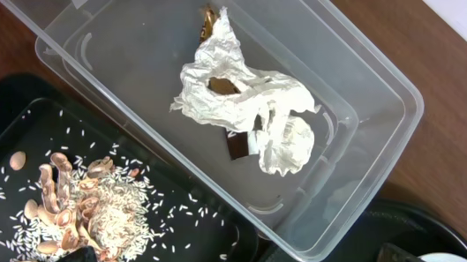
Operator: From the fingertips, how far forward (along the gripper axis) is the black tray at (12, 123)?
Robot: 18.9 cm
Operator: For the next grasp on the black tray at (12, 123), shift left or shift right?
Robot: Left
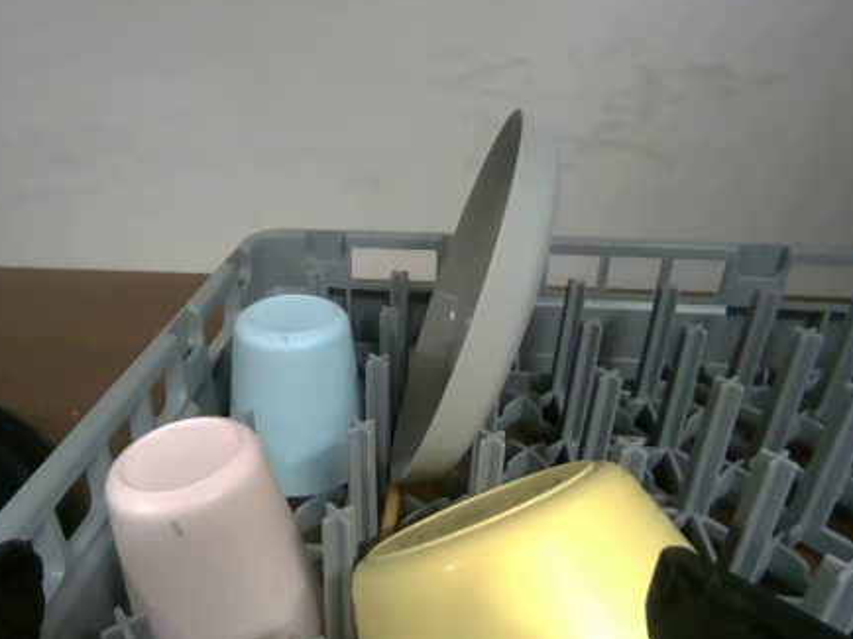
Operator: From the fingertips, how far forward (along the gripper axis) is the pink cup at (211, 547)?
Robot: 9.3 cm
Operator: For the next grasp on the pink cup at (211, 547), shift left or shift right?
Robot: Left
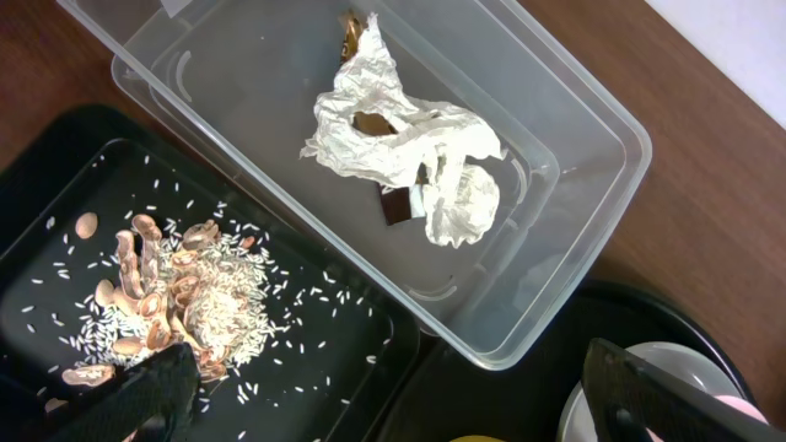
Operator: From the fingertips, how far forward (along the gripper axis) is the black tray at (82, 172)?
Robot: 18.8 cm
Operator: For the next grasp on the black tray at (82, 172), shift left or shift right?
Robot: Left
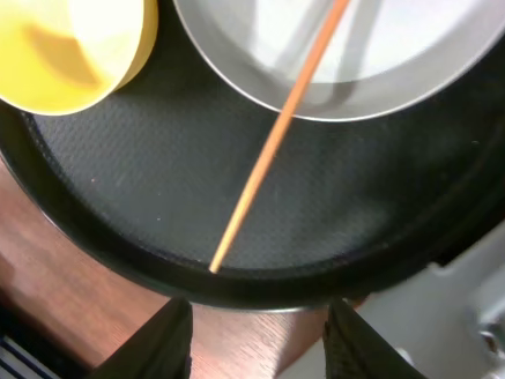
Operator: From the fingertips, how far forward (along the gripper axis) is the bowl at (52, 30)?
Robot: 19.0 cm
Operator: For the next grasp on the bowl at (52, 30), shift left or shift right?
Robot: Left
